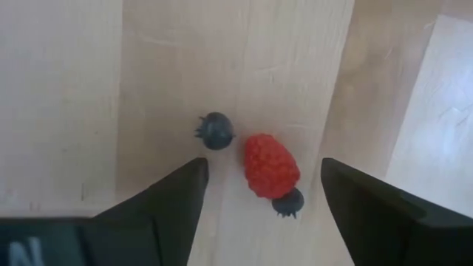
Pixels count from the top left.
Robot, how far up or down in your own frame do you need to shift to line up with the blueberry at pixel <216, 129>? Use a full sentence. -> In the eye-in-hand camera, the up/down gap between the gripper's aim and the blueberry at pixel <216, 129> is 0.024 metres up.
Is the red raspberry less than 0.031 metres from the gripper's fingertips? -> yep
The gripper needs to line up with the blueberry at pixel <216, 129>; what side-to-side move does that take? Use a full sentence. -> With respect to the gripper tips, the lateral displacement of the blueberry at pixel <216, 129> is 0.019 metres to the left.
